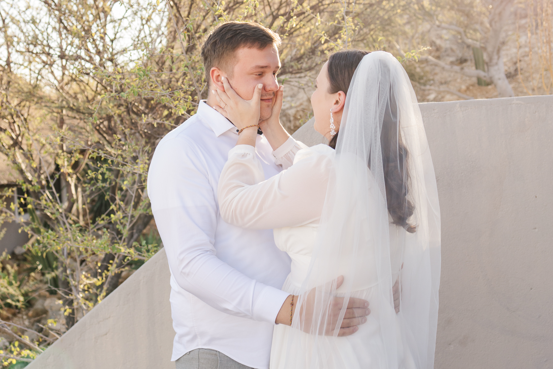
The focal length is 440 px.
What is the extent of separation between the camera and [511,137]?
2.72 metres

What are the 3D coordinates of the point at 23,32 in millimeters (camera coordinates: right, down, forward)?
(-2692, -1620, 4633)

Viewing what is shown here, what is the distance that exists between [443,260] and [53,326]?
4856 millimetres

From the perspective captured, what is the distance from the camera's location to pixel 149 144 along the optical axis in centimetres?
481

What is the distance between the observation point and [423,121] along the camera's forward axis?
2.77 meters

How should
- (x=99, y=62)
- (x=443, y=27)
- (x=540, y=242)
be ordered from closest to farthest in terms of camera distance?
(x=540, y=242)
(x=99, y=62)
(x=443, y=27)

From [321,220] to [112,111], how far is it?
142 inches

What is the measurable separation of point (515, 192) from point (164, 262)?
2261 mm

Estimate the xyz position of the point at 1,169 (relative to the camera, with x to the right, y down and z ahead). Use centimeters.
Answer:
(-418, -23, 660)

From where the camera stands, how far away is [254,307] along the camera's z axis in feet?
5.05

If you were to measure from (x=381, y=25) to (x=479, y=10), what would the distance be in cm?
610

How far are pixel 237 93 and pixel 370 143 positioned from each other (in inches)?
26.3

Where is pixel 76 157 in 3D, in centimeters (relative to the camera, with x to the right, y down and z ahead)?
(-225, -30, 491)

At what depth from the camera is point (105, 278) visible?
5188mm

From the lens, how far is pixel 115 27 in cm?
435

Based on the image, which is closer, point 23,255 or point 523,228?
point 523,228

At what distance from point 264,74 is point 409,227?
907 millimetres

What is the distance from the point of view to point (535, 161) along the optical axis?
2.71m

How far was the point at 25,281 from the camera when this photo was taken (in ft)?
24.6

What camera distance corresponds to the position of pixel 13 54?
192 inches

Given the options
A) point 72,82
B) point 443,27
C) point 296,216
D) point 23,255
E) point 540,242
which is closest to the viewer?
point 296,216

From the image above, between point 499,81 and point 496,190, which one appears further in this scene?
point 499,81

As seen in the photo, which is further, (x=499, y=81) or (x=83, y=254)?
(x=499, y=81)
